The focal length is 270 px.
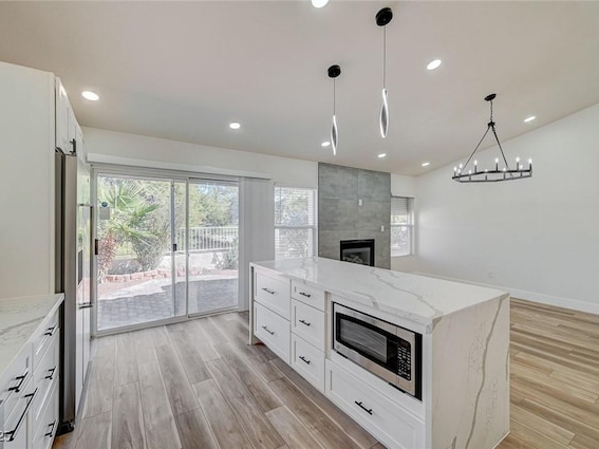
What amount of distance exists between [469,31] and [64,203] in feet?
11.3

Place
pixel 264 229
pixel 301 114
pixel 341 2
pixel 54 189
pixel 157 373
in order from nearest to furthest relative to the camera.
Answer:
1. pixel 54 189
2. pixel 341 2
3. pixel 157 373
4. pixel 301 114
5. pixel 264 229

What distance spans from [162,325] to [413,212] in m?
6.15

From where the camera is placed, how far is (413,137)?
14.9 ft

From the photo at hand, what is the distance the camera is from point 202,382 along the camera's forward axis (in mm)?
2331

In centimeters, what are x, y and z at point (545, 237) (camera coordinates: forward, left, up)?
(482, -426, -22)

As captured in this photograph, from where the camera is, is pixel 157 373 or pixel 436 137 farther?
pixel 436 137

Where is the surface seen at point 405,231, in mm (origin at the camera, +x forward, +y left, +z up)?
(7023, -2713, -192)

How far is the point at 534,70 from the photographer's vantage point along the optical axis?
315 centimetres

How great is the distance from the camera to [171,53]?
2.16 m

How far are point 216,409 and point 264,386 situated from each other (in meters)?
0.44

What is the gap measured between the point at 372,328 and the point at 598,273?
4.95m

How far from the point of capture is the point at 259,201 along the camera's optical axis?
4.35m

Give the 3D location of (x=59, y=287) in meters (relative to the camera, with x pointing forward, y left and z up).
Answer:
(1.66, 1.54, -0.41)

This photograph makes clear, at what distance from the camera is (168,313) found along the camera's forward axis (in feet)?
12.1

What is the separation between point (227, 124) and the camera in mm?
3382

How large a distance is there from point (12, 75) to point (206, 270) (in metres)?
2.96

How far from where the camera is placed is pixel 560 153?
467 cm

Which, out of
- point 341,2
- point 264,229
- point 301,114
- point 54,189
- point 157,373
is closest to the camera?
point 54,189

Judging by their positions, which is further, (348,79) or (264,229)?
(264,229)

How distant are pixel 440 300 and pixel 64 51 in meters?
3.19

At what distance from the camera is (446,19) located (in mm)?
2227

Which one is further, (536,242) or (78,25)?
(536,242)
